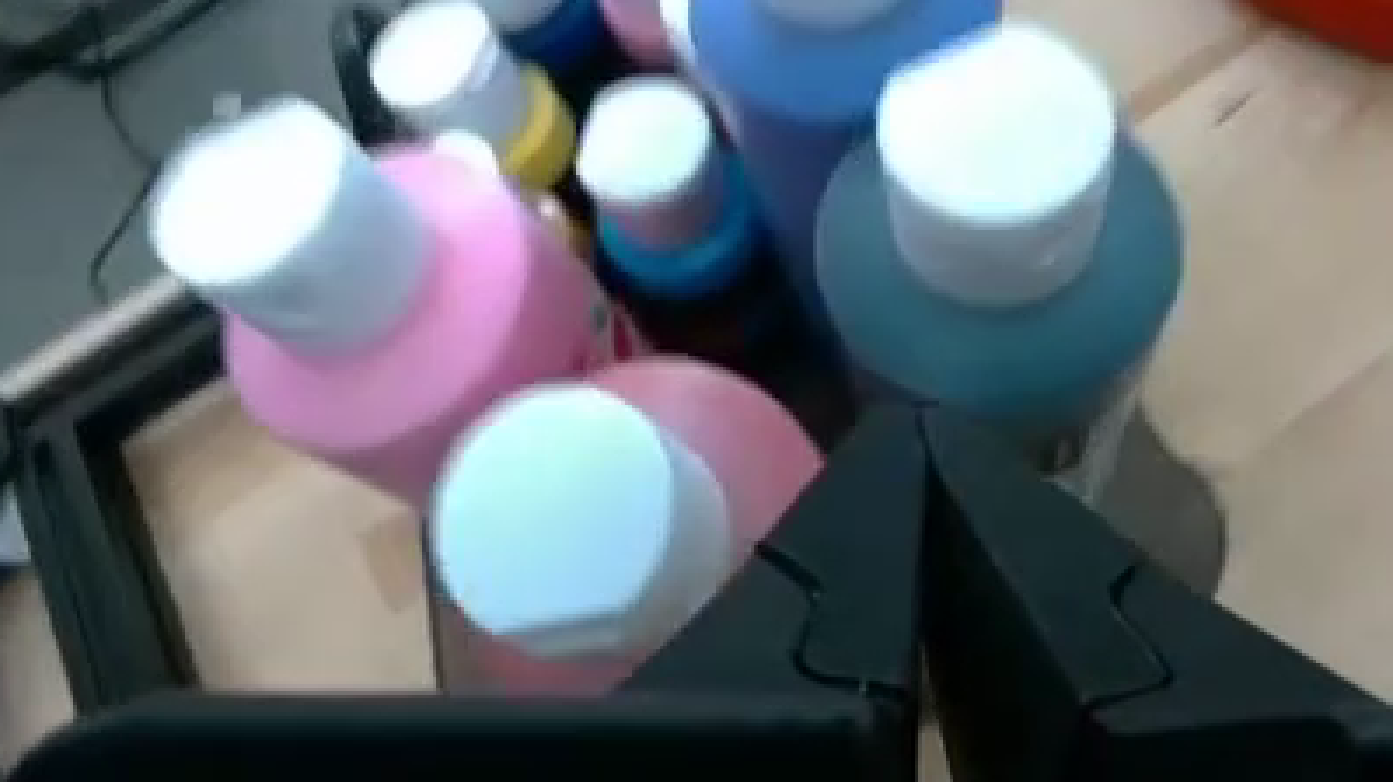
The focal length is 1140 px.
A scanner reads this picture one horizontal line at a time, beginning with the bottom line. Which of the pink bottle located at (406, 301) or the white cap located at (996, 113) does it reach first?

The pink bottle

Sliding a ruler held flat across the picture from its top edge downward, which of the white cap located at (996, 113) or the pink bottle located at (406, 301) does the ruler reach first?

The white cap

